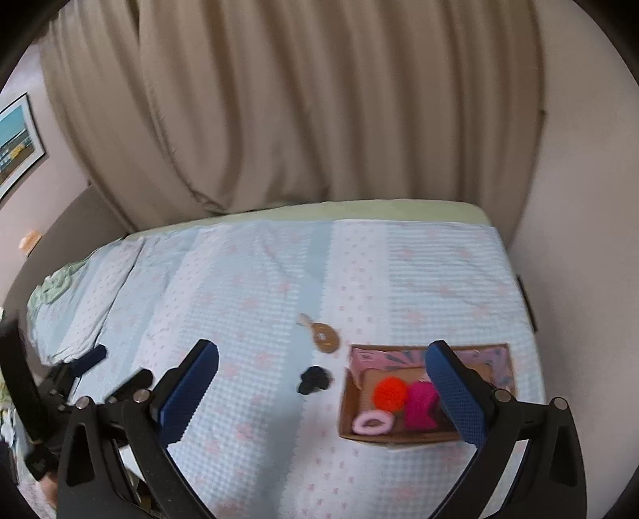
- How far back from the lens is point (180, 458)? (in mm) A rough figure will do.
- About 381 millimetres from the camera.
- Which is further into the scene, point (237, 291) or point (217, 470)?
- Point (237, 291) is the more distant one.
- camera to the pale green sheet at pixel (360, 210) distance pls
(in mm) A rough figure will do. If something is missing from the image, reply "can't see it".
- The camera is 843 millimetres from the pale green sheet at pixel (360, 210).
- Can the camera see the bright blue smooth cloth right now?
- Nope
